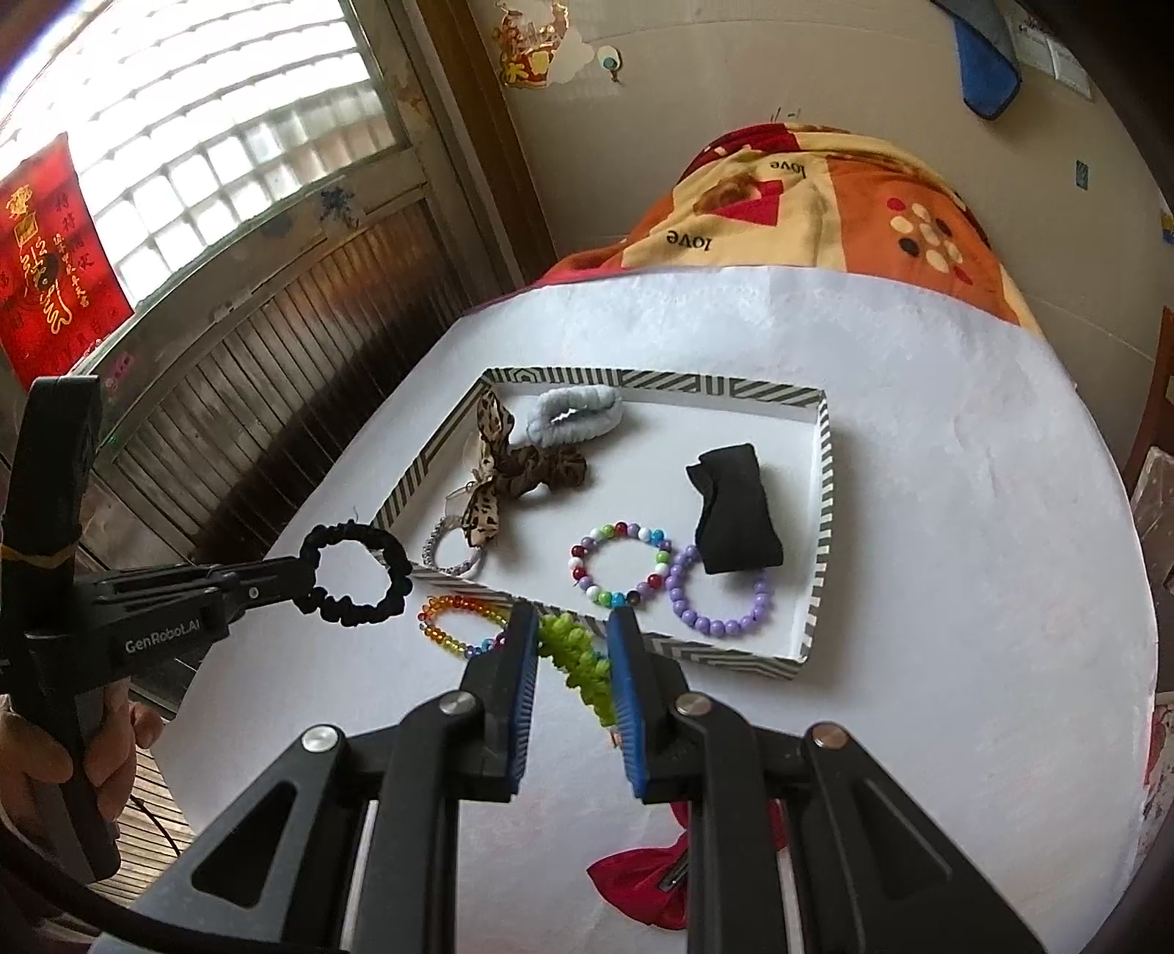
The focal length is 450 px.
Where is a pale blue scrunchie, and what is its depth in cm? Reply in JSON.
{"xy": [569, 415], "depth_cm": 38.0}
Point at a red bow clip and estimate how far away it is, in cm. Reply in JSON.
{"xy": [642, 882], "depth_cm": 16.2}
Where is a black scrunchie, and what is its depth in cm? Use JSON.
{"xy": [336, 610], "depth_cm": 20.4}
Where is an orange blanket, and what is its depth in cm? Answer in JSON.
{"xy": [772, 194], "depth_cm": 44.7}
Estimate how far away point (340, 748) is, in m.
0.06
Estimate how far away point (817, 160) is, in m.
0.42
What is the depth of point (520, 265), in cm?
78.3
